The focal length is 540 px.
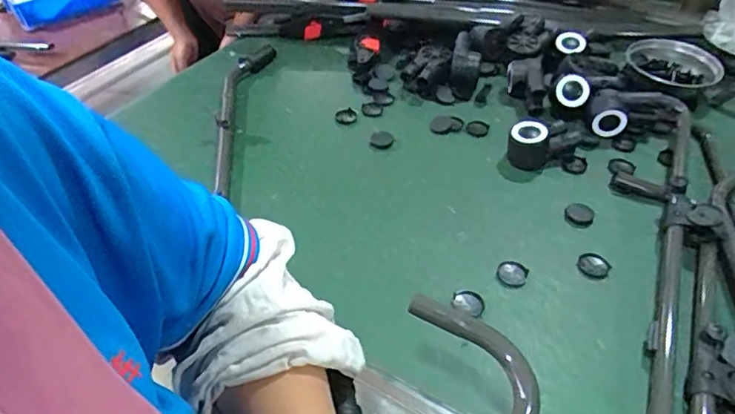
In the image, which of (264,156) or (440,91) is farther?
(440,91)

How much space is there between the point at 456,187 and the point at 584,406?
333 mm

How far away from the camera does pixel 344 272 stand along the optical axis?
638mm

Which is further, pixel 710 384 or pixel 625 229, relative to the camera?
pixel 625 229

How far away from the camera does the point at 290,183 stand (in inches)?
29.67

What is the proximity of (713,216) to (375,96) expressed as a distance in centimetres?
51.7

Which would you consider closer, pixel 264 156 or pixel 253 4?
pixel 264 156

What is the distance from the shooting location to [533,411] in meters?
0.39

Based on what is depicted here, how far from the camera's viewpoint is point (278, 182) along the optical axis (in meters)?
0.77

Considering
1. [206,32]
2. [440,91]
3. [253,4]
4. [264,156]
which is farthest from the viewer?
[206,32]

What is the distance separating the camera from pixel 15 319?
0.538 ft

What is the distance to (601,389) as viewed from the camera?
52.9 centimetres

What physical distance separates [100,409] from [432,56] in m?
0.86

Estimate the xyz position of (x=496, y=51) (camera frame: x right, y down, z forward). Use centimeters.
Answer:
(23.4, -28.2, 98.3)

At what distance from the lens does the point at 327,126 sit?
85.5cm

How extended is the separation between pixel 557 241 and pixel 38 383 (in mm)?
614

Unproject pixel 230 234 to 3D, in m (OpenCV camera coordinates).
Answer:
(-0.086, 0.017, 0.337)

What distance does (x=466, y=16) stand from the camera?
1.03 m

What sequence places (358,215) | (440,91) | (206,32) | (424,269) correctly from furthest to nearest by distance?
(206,32) → (440,91) → (358,215) → (424,269)

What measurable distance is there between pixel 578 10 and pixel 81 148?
1.01 meters

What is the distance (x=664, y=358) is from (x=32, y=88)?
1.927ft

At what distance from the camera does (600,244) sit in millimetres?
673

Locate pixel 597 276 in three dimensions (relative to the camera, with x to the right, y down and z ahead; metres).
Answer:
(0.274, 0.082, 0.643)
